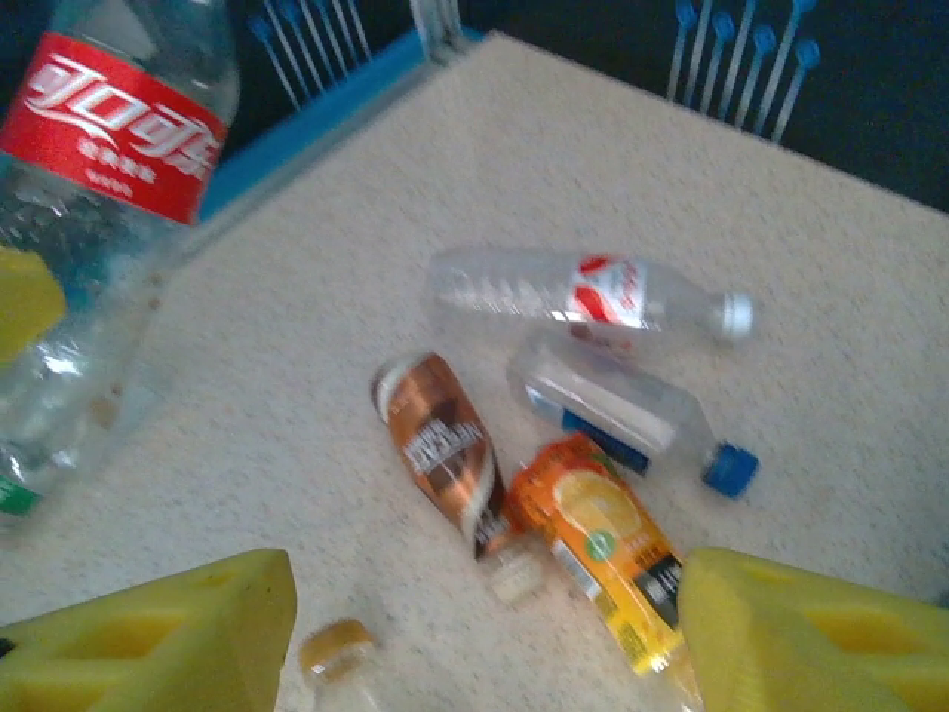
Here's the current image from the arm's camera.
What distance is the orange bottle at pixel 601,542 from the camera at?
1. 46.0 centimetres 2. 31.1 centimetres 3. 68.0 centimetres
2. 31.1 centimetres
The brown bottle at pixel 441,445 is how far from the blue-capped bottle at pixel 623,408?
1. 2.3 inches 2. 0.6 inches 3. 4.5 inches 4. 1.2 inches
3. 4.5 inches
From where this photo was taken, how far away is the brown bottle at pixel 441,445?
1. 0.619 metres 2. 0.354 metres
2. 0.354 metres
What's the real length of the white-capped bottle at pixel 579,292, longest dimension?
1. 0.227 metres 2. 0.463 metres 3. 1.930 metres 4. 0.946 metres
1. 0.227 metres
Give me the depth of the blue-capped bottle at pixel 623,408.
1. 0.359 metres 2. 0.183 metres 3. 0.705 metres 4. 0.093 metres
1. 0.359 metres
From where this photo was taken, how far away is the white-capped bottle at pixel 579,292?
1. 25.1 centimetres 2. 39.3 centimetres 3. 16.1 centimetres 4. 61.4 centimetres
2. 39.3 centimetres
